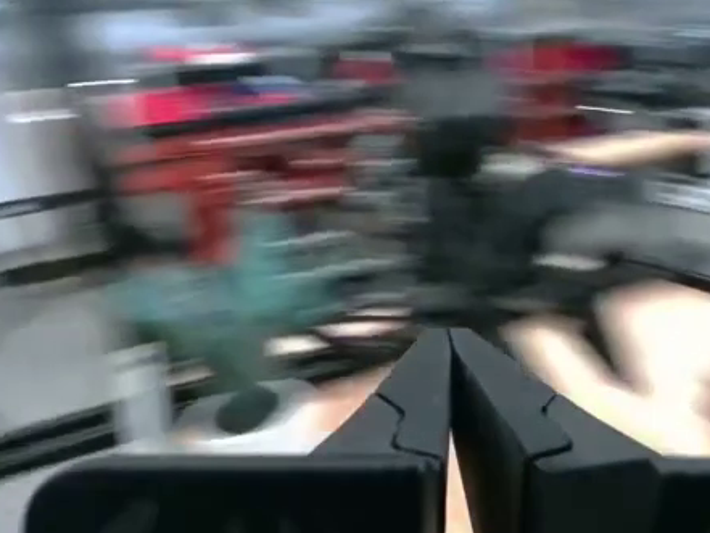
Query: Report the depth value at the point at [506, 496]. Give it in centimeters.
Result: The point at [506, 496] sits about 6.6 cm away.
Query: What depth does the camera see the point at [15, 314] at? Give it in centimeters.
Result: Around 357.1 cm.
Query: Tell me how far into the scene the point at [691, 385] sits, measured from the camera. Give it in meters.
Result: I'd say 0.505 m.
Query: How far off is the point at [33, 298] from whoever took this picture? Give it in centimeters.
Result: Close to 372.6 cm.
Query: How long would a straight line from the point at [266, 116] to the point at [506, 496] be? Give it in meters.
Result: That's roughly 2.408 m.
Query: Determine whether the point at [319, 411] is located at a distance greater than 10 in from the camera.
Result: yes
